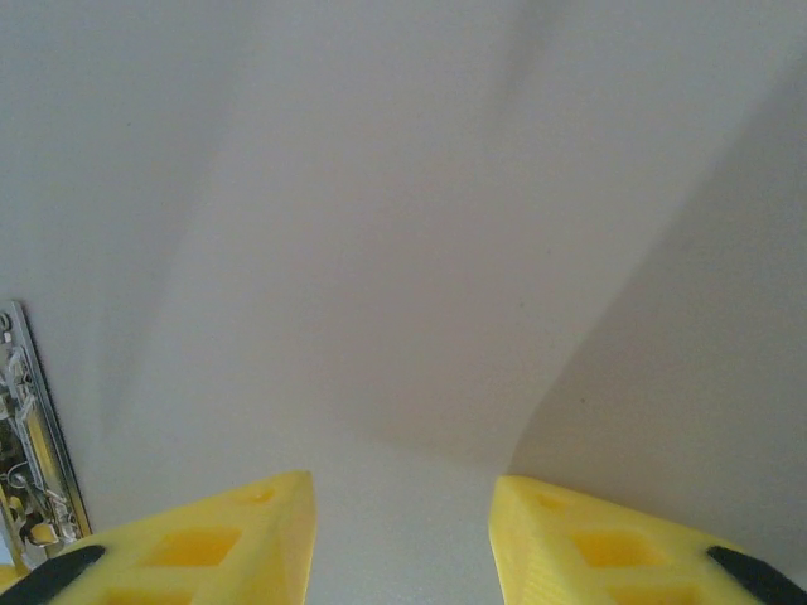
lateral correction for the files located at (34, 444): Left.
the files located at (34, 444) approach-axis distance ahead of gripper: 6.1 cm.
